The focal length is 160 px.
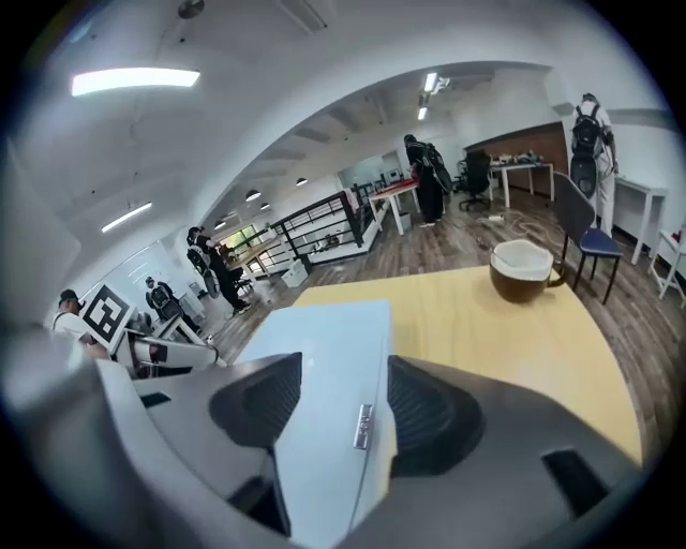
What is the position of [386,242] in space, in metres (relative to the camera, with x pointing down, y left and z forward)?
(-0.554, -0.683, 2.608)

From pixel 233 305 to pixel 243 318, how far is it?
1.351 ft

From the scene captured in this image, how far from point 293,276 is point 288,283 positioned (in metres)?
0.195

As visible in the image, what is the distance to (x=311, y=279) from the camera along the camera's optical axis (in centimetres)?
250.3

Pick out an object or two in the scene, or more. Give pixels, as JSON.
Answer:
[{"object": "small metal clasp", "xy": [366, 428]}]

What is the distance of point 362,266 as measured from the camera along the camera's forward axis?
2207mm

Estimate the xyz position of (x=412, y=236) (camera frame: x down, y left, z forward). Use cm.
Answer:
(-64.4, -108.2, 246.6)

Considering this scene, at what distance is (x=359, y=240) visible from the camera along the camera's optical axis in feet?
8.505

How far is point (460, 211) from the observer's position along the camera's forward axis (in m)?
2.674

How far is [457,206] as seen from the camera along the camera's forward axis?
118.97 inches

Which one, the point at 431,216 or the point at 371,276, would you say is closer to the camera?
the point at 371,276

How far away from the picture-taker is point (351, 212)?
7.846 feet

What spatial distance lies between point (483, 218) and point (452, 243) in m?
1.096

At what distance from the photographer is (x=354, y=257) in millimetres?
2559

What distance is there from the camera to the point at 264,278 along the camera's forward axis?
3.692m

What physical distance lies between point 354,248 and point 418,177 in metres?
1.644
